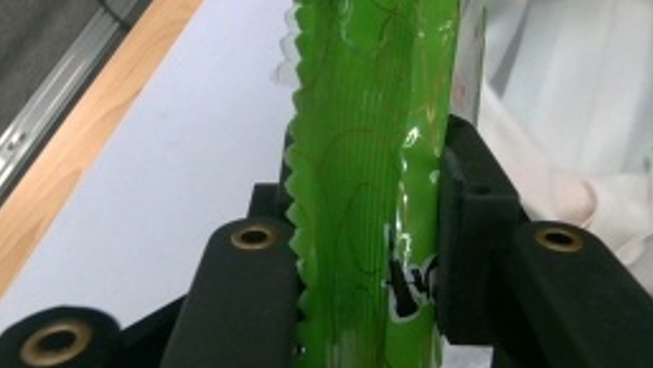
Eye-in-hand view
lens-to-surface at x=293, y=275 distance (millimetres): 72
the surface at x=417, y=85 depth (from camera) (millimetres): 91
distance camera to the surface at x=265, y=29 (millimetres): 466
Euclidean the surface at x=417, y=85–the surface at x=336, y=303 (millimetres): 38
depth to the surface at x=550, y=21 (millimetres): 432
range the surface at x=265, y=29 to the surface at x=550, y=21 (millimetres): 233
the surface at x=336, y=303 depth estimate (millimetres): 89
